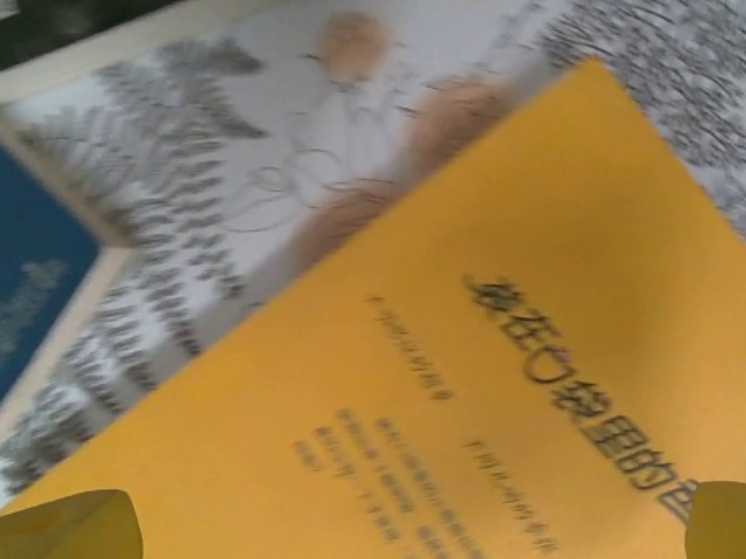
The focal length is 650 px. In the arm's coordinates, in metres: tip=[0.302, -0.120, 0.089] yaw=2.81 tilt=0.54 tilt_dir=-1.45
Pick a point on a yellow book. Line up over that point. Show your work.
Yellow book: at (535, 422)
Spot straight below the gripper: (474, 433)
Gap right in the picture ≈ 0.014 m
Gap up in the picture ≈ 0.003 m
Picture right, in the arm's axes = (cos(yaw), sin(yaw)) = (cos(2.81), sin(2.81)) = (-0.946, 0.326)
Picture up, in the arm's axes = (-sin(yaw), cos(yaw)) = (-0.326, -0.946)
Move = gap right × picture right + gap up × picture up = 0.014 × (-0.946, 0.326) + 0.003 × (-0.326, -0.946) = (-0.014, 0.002) m
New position = tip + move = (0.302, -0.120) + (-0.014, 0.002) = (0.288, -0.118) m
Length of the move = √((-0.014)² + 0.002²) = 0.014 m
Lined up before moving (within 0.02 m)? 0.014 < 0.02, so yes
